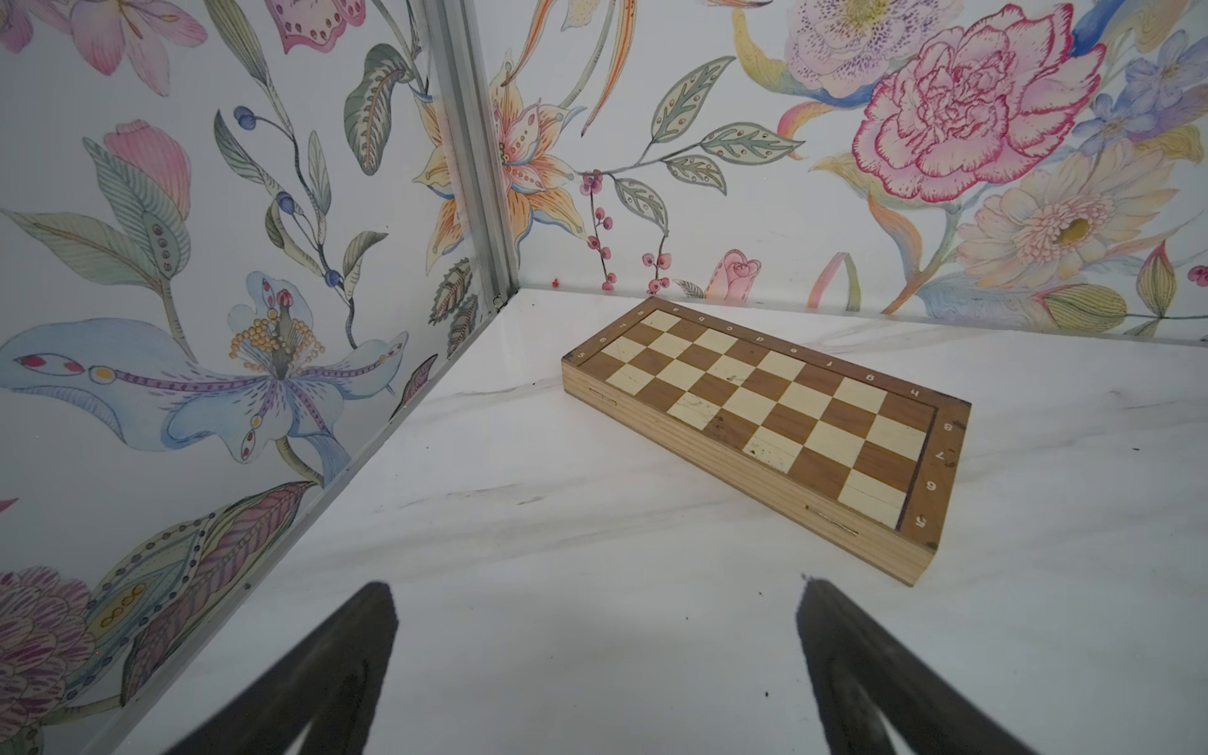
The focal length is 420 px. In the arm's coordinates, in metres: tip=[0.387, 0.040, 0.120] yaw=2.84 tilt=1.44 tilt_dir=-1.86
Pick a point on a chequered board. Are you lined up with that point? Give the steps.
Chequered board: at (764, 419)
Spot straight below the gripper: below the picture
Error right in the picture: about 0.098 m
Error up in the picture: about 0.148 m
Picture right, in the arm's axes = (cos(yaw), sin(yaw)) = (cos(2.84), sin(2.84)) = (-0.955, 0.297)
Picture up, in the arm's axes = (-sin(yaw), cos(yaw)) = (-0.297, -0.955)
Move = error right * picture right + error up * picture up = 0.098 * (-0.955, 0.297) + 0.148 * (-0.297, -0.955) = (-0.138, -0.112) m
Target = tip + move = (0.387, 0.040) + (-0.138, -0.112) = (0.249, -0.072) m
Length of the move = sqrt((-0.138)^2 + (-0.112)^2) = 0.178 m
Lined up (within 0.02 m)? 0.178 >= 0.02, so no
